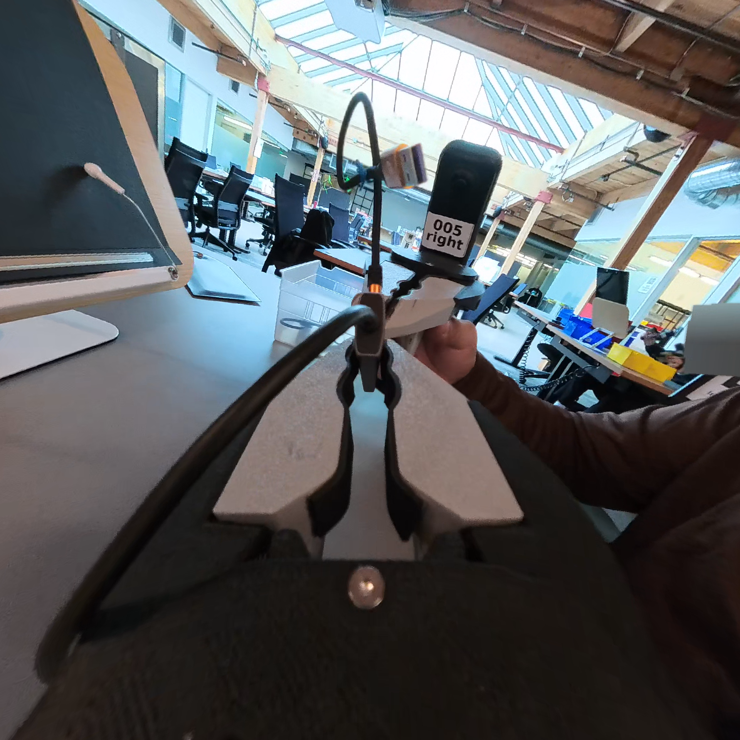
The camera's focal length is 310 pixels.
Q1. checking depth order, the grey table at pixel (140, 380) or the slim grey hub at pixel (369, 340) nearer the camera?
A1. slim grey hub

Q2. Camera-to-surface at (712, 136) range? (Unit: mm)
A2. 3160

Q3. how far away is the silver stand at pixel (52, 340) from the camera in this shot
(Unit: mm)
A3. 286

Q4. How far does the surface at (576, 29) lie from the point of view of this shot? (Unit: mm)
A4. 3026

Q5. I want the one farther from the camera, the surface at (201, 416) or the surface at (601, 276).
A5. surface at (601, 276)

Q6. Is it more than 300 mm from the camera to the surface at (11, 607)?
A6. No.

